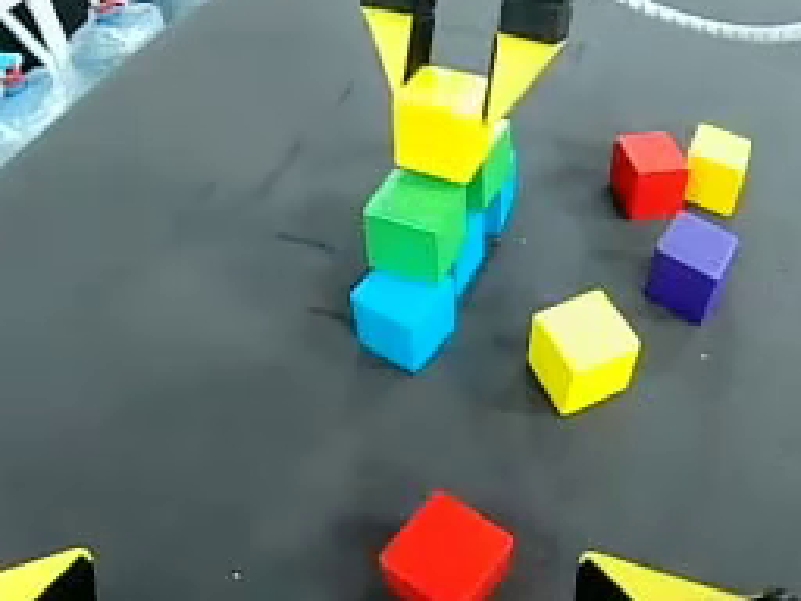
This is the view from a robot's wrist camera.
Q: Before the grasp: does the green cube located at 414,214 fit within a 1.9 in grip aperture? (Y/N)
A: Y
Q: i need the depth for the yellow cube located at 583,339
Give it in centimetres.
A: 22.7
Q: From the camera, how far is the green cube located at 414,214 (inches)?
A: 9.4
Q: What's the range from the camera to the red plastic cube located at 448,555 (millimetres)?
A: 187
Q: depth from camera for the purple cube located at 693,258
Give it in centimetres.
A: 24.1
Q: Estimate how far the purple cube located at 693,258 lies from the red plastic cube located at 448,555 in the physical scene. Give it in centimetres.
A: 15.8
